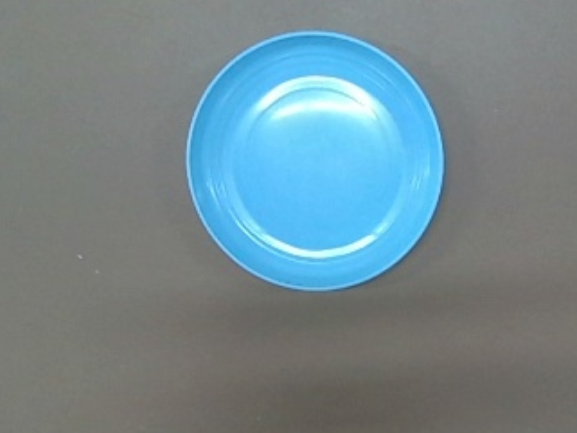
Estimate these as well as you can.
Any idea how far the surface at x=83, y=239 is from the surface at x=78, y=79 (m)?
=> ~0.128 metres.
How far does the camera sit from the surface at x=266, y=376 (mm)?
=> ~591 millimetres.
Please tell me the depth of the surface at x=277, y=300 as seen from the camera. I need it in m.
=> ~0.582 metres.
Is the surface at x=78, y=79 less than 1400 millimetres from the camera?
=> Yes.
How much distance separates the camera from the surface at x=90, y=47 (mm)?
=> ~578 millimetres.
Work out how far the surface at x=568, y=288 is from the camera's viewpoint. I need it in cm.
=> ~55.0 centimetres.
